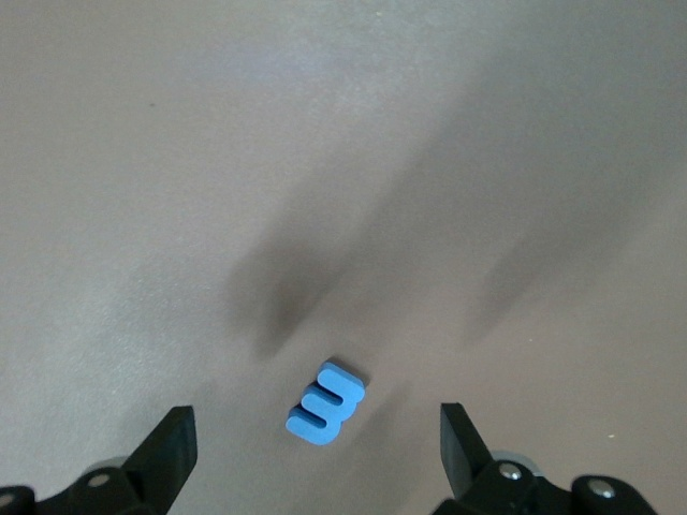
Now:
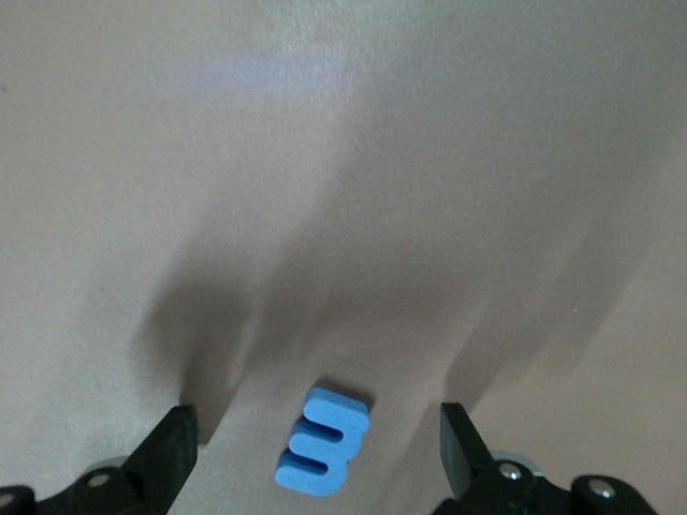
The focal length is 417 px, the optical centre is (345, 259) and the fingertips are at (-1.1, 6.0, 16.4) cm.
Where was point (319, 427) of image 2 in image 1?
[326, 391]
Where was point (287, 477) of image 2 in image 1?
[294, 425]
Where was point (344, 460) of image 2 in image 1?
[339, 420]
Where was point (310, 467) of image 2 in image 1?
[313, 421]
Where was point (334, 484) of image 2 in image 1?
[329, 437]
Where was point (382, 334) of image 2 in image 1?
[385, 329]
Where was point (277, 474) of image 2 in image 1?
[287, 422]
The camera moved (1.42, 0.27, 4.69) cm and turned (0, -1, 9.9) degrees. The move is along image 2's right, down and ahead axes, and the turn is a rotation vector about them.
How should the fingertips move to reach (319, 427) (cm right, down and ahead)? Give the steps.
Match in image 1: (326, 391)
Lens distortion: small
With the camera's turn undone = (326, 391) rotated by (0, 1, -9.9) degrees = (356, 392)
Shift in x = 356 − 319 = 37 px
Pixels from centre = 356 − 345 = 11 px
Depth = (focal length × move right − pixels from centre × move ahead) / shift = (417 × 1.42 − 11 × 4.69) / 37 = (592.14 − 51.59) / 37 = 540.55 / 37 = 14.6 cm
Right of the camera = (x − centre x) × depth / focal length = (319 − 345) × 14.6 / 417 = -0.9 cm
Down from the camera = (y − centre y) × depth / focal length = (427 − 259) × 14.6 / 417 = 5.9 cm
From the fingertips = (right, down, depth) − fingertips = (-0.9, 5.9, 14.6) − (-1.1, 6.0, 16.4) = (0.2, -0.1, -1.8) cm
Would closing now pinch that exact spot? yes
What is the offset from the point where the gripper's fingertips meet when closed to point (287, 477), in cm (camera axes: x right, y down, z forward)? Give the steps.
Match in image 1: (294, 425)
Lens distortion: small
With the camera's turn undone = (294, 425) rotated by (0, 1, -9.9) degrees = (331, 430)
Shift in y = 430 − 477 = -47 px
Pixels from centre = 430 − 259 = 171 px
Depth = (focal length × move down − pixels from centre × move ahead) / shift = (417 × 0.27 − 171 × 4.69) / (-47) = (112.59 − 801.99) / (-47) = -689.4 / (-47) = 14.7 cm
Right of the camera = (x − centre x) × depth / focal length = (287 − 345) × 14.7 / 417 = -2.0 cm
Down from the camera = (y − centre y) × depth / focal length = (477 − 259) × 14.7 / 417 = 7.7 cm
From the fingertips = (right, down, depth) − fingertips = (-2.0, 7.7, 14.7) − (-1.1, 6.0, 16.4) = (-0.9, 1.7, -1.7) cm
Would closing now pinch that exact spot? maybe
